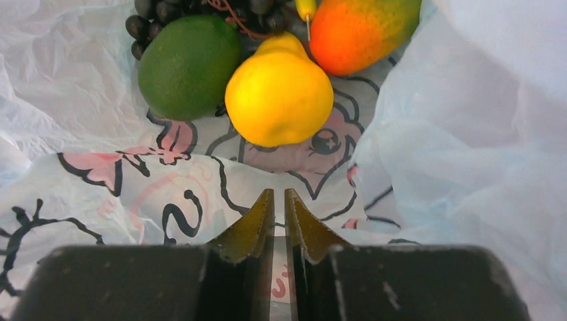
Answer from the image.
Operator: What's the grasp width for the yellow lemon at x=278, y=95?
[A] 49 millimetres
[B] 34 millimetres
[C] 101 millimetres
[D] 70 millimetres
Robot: D
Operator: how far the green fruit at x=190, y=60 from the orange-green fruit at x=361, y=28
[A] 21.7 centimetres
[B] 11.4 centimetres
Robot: B
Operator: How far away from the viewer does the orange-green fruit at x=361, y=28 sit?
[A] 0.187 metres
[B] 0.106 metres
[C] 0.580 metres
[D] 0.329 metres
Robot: A
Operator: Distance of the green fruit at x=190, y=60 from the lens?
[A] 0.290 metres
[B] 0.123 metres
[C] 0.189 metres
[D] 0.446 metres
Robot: C
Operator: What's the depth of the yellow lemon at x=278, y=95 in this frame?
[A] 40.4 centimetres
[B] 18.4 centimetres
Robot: B
